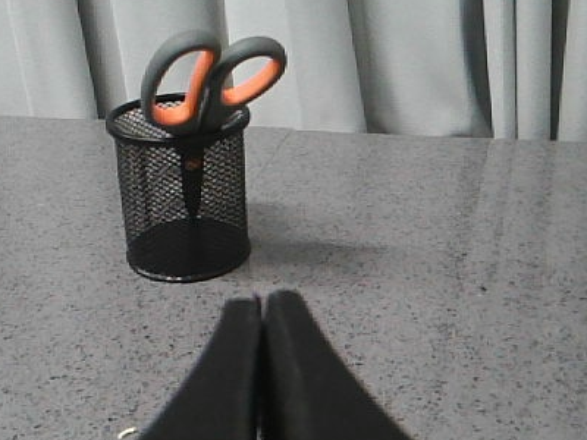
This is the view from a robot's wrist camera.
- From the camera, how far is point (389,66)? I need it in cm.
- Approximately 69.3 centimetres
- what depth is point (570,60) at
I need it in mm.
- Approximately 634 millimetres
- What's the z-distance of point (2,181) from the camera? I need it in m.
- Approximately 0.611 metres
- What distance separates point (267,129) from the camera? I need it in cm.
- Approximately 69.9 centimetres
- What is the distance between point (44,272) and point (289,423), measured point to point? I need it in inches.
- Approximately 16.7 inches
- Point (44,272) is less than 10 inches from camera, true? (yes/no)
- No
